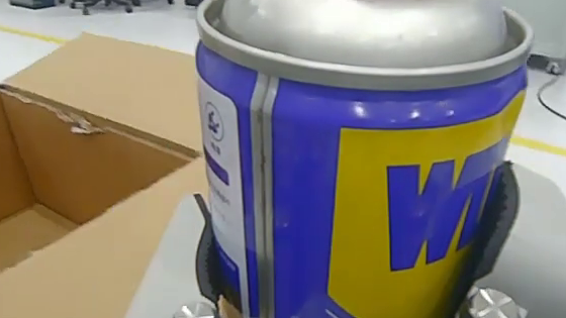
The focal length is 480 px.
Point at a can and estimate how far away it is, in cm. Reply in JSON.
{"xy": [361, 80], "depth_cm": 6.7}
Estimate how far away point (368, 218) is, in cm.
7.9
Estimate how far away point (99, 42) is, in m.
0.55
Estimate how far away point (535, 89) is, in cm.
283.2
